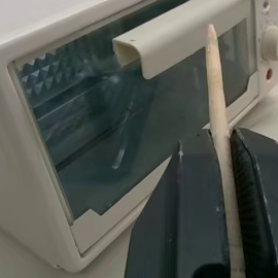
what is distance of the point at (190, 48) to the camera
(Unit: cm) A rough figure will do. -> 29cm
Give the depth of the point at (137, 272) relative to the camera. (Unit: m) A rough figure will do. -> 0.06m
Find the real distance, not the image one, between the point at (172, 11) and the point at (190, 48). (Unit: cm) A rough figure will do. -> 3cm
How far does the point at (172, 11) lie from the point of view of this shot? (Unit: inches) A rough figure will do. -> 11in
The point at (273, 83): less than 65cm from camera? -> Yes
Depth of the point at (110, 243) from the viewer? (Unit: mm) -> 327mm
